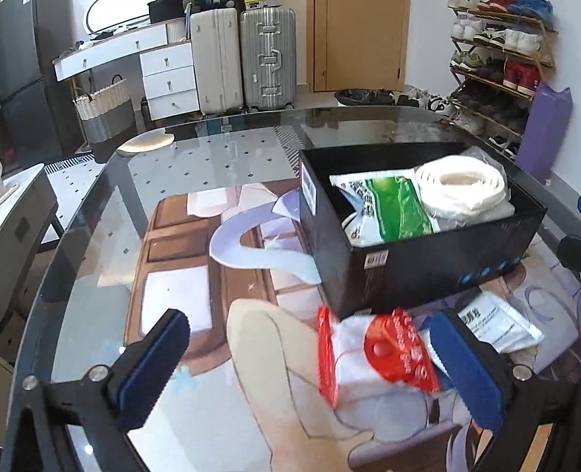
depth at the tabletop at pixel 92,244	259 mm
3D distance between the red-and-white packet at pixel 378,359 and the green-and-white packet at pixel 387,209	98 mm
viewer distance to the surface at 458,424	122 mm
range offset the surface at 472,158 behind the red-and-white packet at pixel 378,359	60 mm
the surface at 408,12 vs the surface at 312,228 closest	The surface at 312,228
depth order the surface at 399,359 vs the green-and-white packet at pixel 387,209 - farther	The green-and-white packet at pixel 387,209
viewer distance to the surface at 476,279	188 mm
